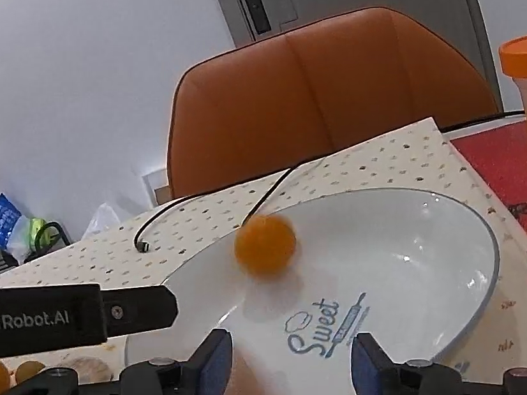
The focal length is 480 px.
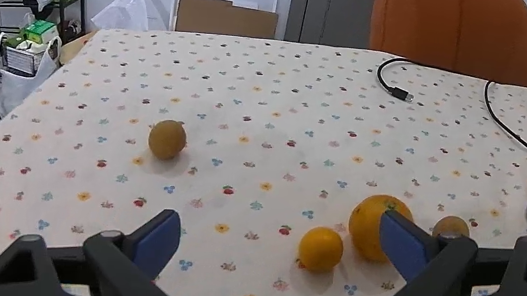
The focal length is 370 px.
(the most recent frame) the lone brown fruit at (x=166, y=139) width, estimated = 2.7 cm
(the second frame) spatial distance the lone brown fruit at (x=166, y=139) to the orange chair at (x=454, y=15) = 58.7 cm
